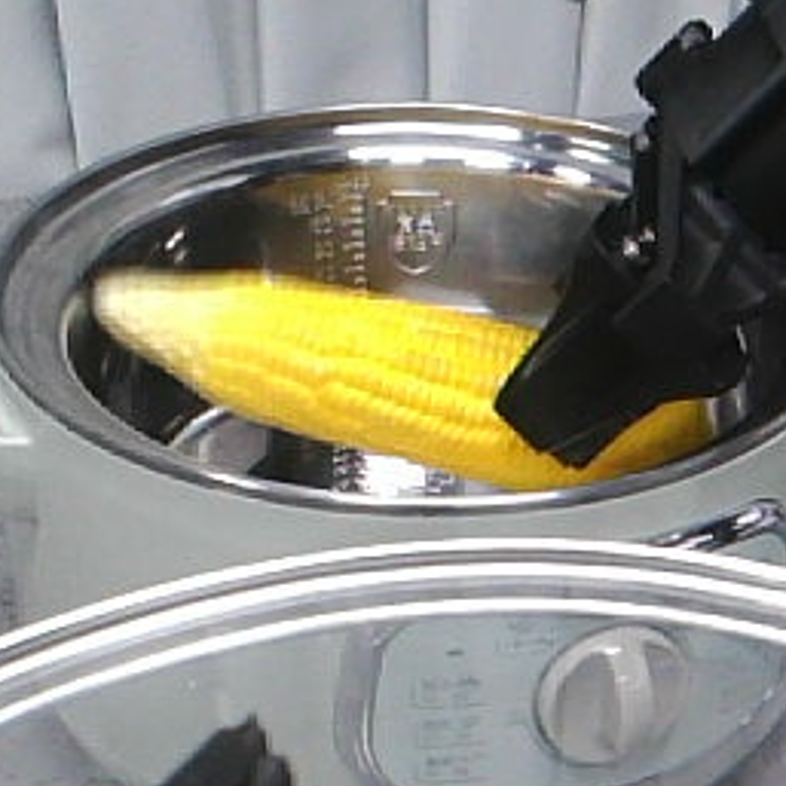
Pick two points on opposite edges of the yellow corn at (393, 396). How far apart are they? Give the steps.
Actual size ~ 4.5 cm
Edge pixels: (379, 454), (416, 302)
Apparent size = sqrt((416 - 379)**2 + (454 - 302)**2) = 156 px
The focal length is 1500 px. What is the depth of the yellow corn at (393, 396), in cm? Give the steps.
Distance = focal length * actual size / apparent size = 1500 * 4.5 / 156 = 43.3 cm
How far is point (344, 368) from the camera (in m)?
0.41
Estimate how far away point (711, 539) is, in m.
0.35
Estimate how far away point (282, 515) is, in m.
0.33
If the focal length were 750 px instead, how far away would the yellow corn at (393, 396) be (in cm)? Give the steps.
Distance = focal length * actual size / apparent size = 750 * 4.5 / 156 = 21.6 cm
